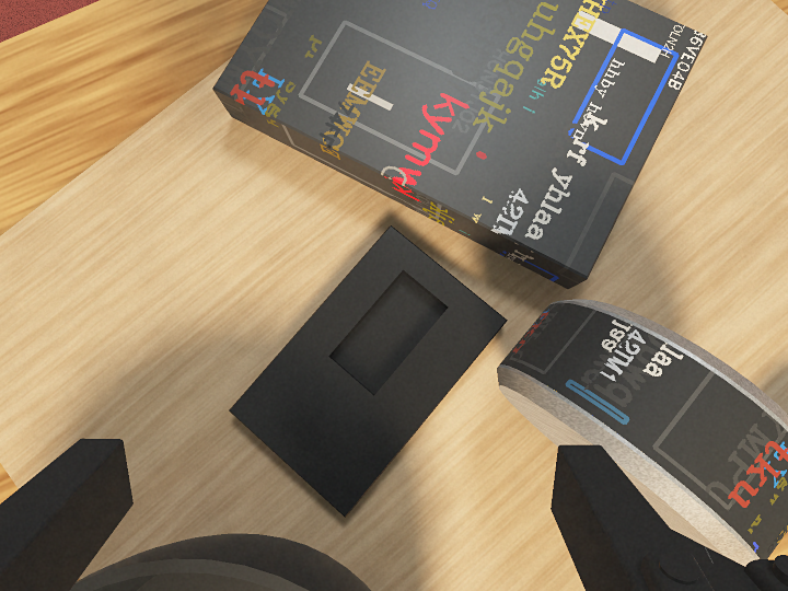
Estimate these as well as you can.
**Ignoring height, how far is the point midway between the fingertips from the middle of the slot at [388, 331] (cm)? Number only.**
3.6

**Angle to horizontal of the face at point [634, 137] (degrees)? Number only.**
0

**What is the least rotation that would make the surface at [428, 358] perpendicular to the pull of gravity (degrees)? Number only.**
0

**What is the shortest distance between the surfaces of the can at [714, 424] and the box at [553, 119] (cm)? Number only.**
1.7

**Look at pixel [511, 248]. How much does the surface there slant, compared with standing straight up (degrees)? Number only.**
0

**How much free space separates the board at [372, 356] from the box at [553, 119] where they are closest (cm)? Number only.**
1.2

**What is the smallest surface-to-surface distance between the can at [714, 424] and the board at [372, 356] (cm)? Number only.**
1.6

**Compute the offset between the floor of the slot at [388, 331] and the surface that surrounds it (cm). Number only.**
0.7

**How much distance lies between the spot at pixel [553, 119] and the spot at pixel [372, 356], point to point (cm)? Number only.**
11.4

